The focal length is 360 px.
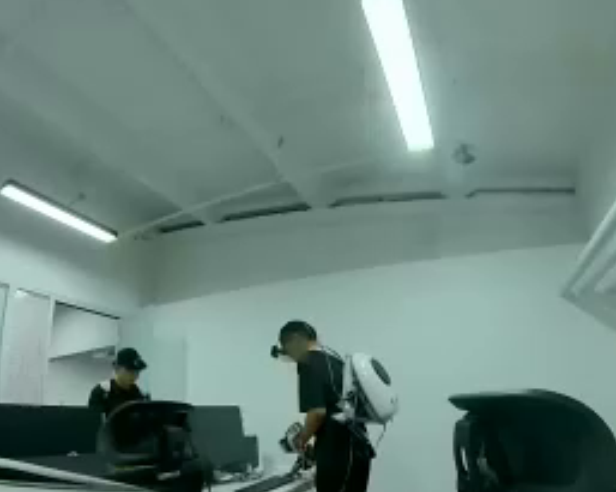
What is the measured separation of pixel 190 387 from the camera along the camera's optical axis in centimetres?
385.1

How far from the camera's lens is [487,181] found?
338.3cm

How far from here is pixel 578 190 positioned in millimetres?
2957

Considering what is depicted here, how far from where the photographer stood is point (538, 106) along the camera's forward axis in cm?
250.4

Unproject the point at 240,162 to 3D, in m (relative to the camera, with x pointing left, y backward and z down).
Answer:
(0.650, -3.730, -0.814)

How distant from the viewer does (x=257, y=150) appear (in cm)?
355.8

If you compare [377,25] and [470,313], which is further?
[470,313]

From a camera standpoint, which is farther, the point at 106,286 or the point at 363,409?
the point at 106,286

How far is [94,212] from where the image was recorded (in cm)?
425.6

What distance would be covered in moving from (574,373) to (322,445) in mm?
2168

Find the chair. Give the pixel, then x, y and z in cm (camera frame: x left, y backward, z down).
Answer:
(559,469), at (-31.0, -31.9, 26.7)

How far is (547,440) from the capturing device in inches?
13.80

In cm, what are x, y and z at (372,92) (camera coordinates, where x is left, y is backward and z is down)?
(-44.1, -277.8, -116.8)

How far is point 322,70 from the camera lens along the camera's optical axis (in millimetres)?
2665

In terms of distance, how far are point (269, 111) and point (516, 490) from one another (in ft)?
10.22

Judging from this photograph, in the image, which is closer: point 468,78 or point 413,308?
point 468,78

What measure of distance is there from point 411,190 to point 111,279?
3.75m

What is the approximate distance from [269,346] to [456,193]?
238.7 cm
